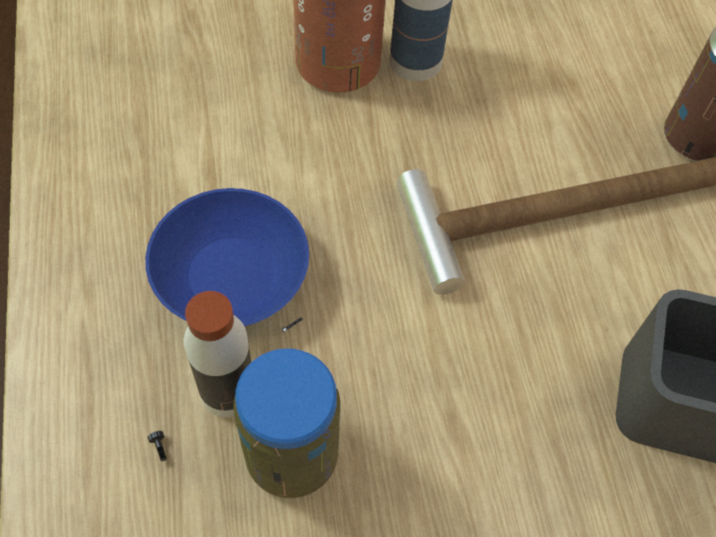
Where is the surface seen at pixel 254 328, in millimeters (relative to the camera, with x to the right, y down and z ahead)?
(-83, 49, 717)

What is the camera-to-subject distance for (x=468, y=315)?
73.0 cm

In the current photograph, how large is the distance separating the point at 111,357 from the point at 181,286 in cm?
7.8

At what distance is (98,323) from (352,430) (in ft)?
0.72

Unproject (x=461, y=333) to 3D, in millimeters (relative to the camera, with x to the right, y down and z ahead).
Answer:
(84, 52, 722)

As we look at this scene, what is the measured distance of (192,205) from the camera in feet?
2.42

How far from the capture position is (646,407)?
63.4 cm

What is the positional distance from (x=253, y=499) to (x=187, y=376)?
0.366 ft

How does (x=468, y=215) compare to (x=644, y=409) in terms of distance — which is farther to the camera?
(x=468, y=215)

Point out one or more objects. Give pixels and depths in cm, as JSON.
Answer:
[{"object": "hammer", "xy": [529, 210], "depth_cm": 75.4}, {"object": "jar", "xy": [288, 421], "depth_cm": 55.2}]

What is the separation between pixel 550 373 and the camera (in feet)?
2.32

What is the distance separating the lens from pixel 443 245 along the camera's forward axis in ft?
2.40

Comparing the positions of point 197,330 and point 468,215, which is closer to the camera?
point 197,330

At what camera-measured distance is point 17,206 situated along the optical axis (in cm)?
76.7

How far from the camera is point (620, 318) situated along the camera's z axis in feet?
2.41

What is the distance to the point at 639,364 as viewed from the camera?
25.73 inches

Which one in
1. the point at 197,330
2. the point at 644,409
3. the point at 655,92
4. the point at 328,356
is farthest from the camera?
the point at 655,92

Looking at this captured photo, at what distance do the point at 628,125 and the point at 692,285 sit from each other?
0.562 feet
